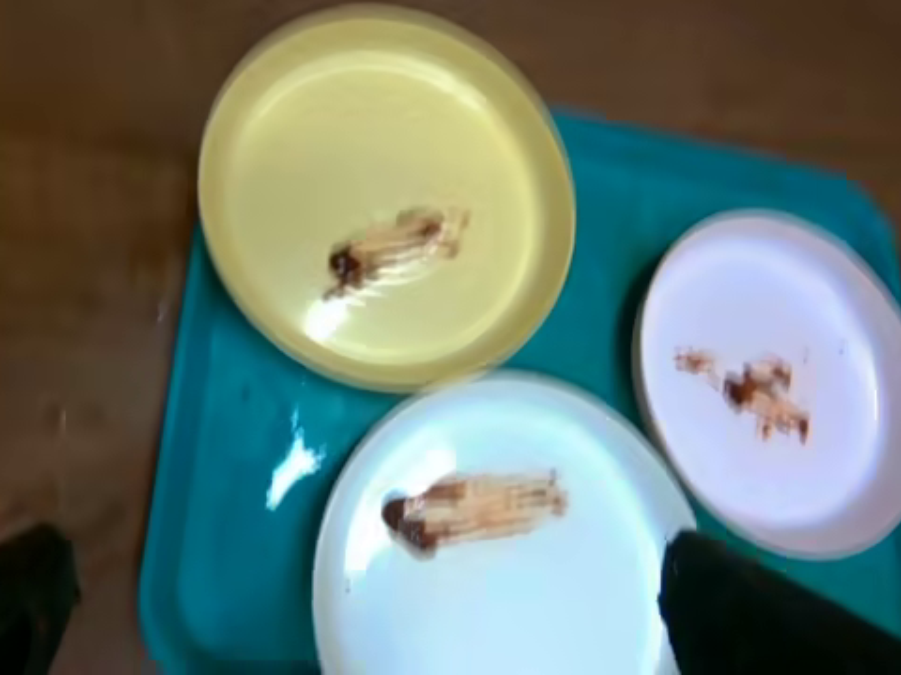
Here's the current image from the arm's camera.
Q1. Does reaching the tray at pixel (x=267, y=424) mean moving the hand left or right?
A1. Left.

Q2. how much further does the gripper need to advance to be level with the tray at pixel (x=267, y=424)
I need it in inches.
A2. Approximately 6.4 inches.

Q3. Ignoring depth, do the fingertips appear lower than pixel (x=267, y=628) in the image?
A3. No.

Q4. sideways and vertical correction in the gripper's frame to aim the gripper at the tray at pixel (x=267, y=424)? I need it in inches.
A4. Left by 1.8 inches, then down by 3.4 inches.

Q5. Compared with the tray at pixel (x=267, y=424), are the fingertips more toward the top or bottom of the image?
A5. Bottom.

